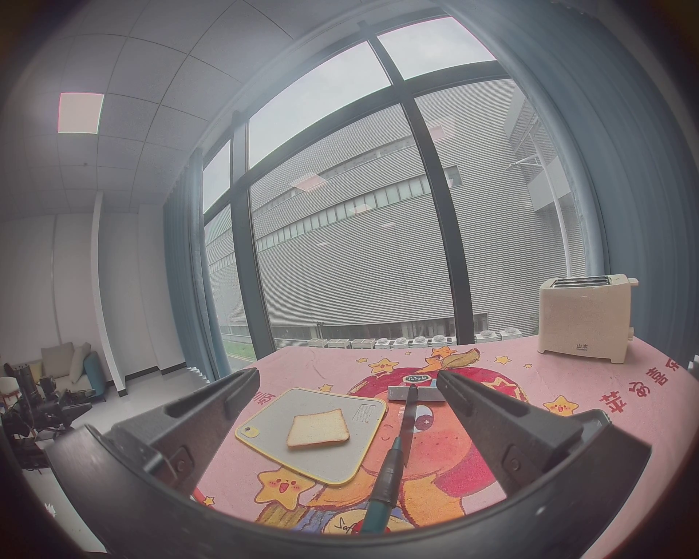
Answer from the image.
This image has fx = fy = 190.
Query: What is the true 3D distance from the point at (277,420) to the point at (221,169)?
Result: About 2.25m
Query: In the actual world, the point at (183,272) is how far from the point at (194,269)?
Result: About 0.38m
Query: Along the camera's viewing axis, how much farther is the point at (183,272) than the point at (311,172)?
Result: About 0.58m
Query: How far is the point at (194,269) from me, looking through this camera?
Result: About 1.56m
Query: Tell me if the point at (277,420) is beyond 0.2m from the camera. Write 1 for yes and 0 for no.
Result: 1
Query: Along the viewing direction, how far away is the point at (221,169)?
Result: About 1.58m
Query: Work out how far the point at (189,173) is from the camera's viewpoint.
Result: About 1.63m
